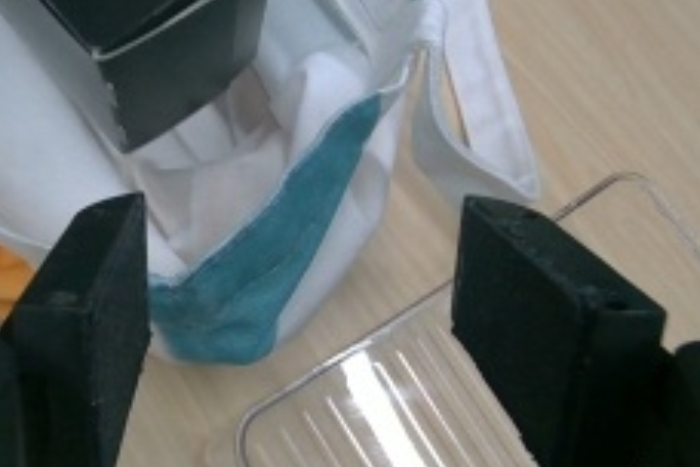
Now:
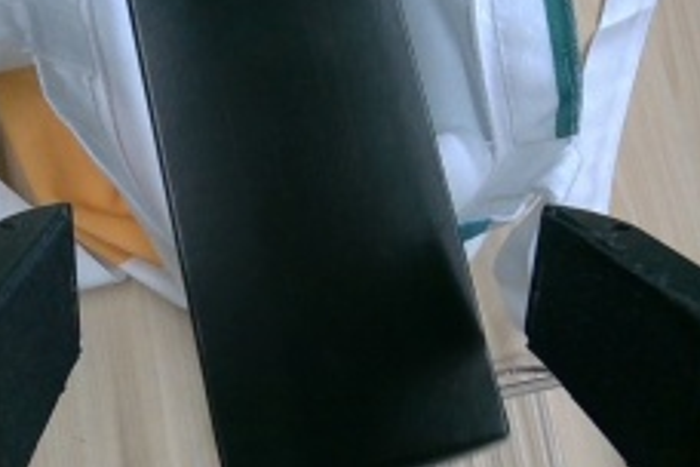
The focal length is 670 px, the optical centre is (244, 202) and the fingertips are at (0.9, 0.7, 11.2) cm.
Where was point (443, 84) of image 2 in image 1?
[290, 13]
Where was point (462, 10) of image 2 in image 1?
out of view
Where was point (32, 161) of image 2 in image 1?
out of view
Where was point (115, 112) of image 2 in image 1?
out of view
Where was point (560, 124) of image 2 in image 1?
out of view
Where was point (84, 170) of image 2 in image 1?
out of view
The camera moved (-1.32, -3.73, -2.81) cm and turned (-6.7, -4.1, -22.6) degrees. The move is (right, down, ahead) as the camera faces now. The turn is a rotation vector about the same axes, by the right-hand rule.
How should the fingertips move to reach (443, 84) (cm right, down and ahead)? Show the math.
In image 1: (290, 13)
Lens distortion: small
Without the rotation = (290, 13) rotated by (6.7, 4.1, 22.6) degrees = (429, -32)
Shift in y = -32 - 84 = -116 px
Pixels from centre = -32 - 202 = -234 px
Depth = (focal length * move down - pixels from centre * move ahead) / shift = (670 * (-3.73) - (-234) * (-2.81)) / (-116) = (-2499.1 - 657.54) / (-116) = -3156.64 / (-116) = 27.2 cm
Right of the camera = (x - centre x) * depth / focal length = (443 - 244) * 27.2 / 670 = 8.1 cm
Down from the camera = (y - centre y) * depth / focal length = (84 - 202) * 27.2 / 670 = -4.8 cm
From the fingertips = (right, down, depth) - fingertips = (8.1, -4.8, 27.2) - (0.9, 0.7, 11.2) = (7.2, -5.5, 16.0) cm
If I closed now, would that point be between the fingertips? no
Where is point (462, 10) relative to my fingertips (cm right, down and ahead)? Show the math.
In image 1: out of view, so can't triangulate
Depth: about 25.0 cm
Right of the camera = (x - centre x) * depth / focal length = (462 - 244) * 25.0 / 670 = 8.1 cm
Down from the camera = (y - centre y) * depth / focal length = (10 - 202) * 25.0 / 670 = -7.2 cm
From the fingertips = (right, down, depth) - fingertips = (8.1, -7.2, 25.0) - (0.9, 0.7, 11.2) = (7.2, -7.9, 13.8) cm
If I closed now, would that point be between the fingertips? no
